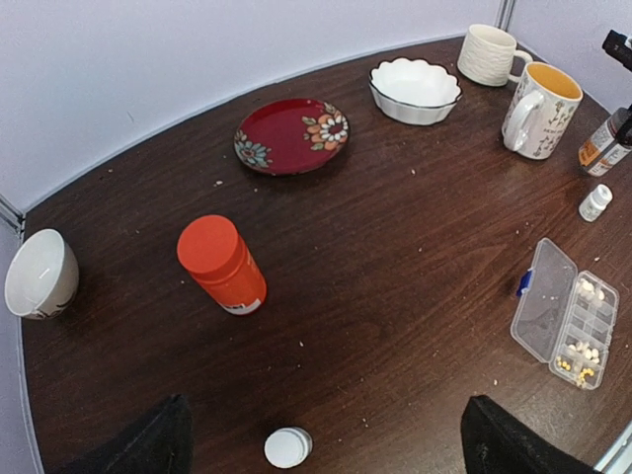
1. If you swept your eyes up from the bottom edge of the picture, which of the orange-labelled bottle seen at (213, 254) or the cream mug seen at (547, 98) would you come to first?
the orange-labelled bottle
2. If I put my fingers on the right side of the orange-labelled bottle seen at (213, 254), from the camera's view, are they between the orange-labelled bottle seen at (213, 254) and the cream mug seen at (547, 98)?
yes
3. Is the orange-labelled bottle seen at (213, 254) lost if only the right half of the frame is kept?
yes
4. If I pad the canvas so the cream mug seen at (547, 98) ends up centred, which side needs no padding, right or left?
left
